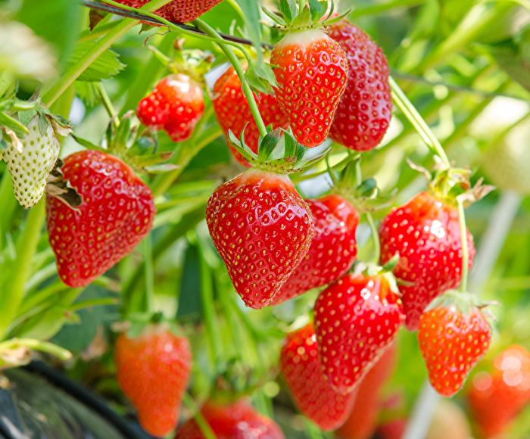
Query: what is distance between the serrated green leaf at (98, 65) and the ripe red strawberry at (423, 251)
Use cm. Return JSON.
Result: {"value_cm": 13.8}
Query: Do you think the strawberry calyx at (278, 152) or the ripe red strawberry at (423, 251) is closer to the camera? Return JSON.
Result: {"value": "strawberry calyx"}
Query: Give me the width of the ripe red strawberry at (423, 251), please. Use cm. Return JSON.
Result: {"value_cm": 3.6}
Query: Is the curved stem holding fruit at (238, 73) nearer the camera than the yellow-green stem at (463, 245), or is it the reverse? Return JSON.
Result: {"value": "curved stem holding fruit"}
Query: In person, which is bigger, the ripe red strawberry at (423, 251) or the strawberry calyx at (278, 152)? Return JSON.
Result: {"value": "ripe red strawberry"}
Query: Give an estimate of the distance between the yellow-green stem at (463, 245) and the strawberry calyx at (278, 152). Use cm. Return JSON.
Result: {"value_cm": 8.8}
